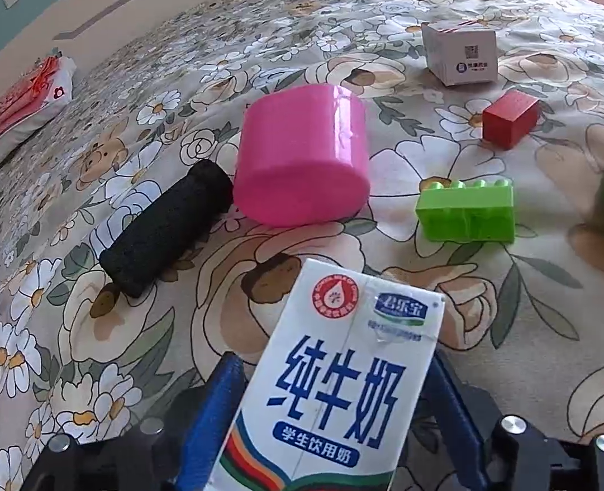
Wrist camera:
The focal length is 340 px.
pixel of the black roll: (168,226)
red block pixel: (510,118)
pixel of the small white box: (461,48)
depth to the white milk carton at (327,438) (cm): 8
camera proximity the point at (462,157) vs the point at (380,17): point at (462,157)
